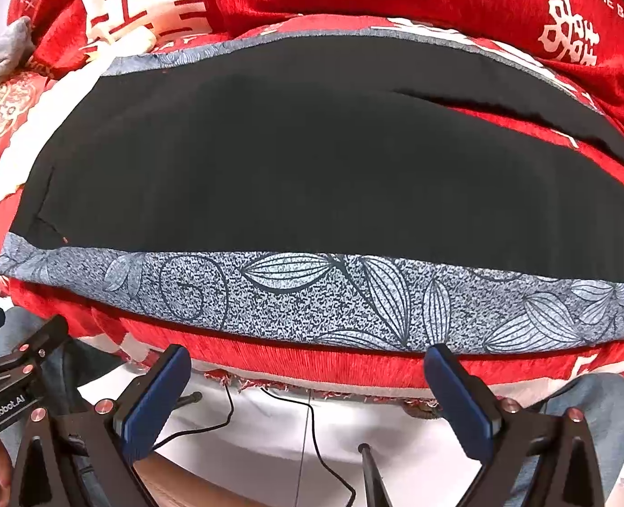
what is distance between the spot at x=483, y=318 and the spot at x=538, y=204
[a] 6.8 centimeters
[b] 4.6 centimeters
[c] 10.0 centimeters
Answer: [c] 10.0 centimeters
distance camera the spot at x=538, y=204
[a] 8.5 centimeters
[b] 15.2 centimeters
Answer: [b] 15.2 centimeters
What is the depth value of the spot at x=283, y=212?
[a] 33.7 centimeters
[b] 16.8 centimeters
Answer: [b] 16.8 centimeters
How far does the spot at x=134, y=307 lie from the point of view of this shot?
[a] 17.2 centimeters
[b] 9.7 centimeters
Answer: [a] 17.2 centimeters
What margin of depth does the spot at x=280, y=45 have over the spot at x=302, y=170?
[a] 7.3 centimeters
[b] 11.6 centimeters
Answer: [a] 7.3 centimeters
